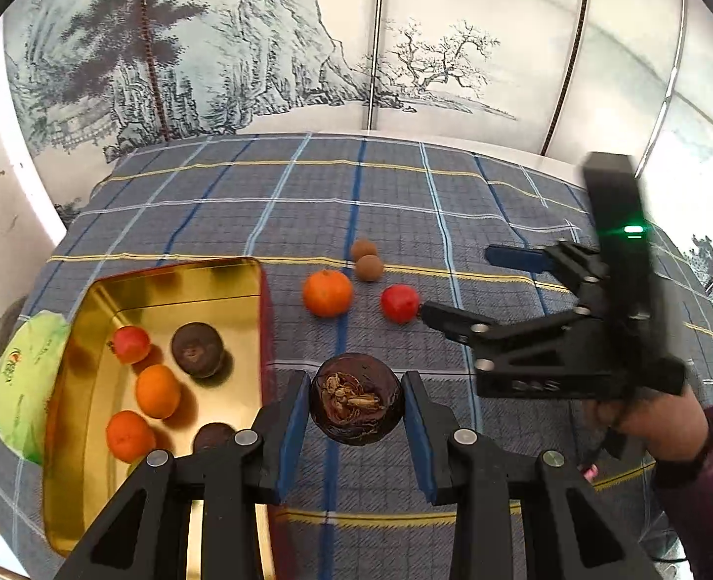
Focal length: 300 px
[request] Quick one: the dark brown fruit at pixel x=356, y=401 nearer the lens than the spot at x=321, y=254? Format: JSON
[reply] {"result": true}
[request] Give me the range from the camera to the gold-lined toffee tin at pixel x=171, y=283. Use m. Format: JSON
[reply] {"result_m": 0.227}
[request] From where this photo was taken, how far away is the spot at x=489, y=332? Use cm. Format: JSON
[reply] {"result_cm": 14.4}
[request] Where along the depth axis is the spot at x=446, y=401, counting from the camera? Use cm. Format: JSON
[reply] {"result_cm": 20.9}
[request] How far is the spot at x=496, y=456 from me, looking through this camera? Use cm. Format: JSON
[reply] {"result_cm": 6.4}
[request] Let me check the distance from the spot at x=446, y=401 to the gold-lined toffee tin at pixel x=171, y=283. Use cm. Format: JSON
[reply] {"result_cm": 24.4}
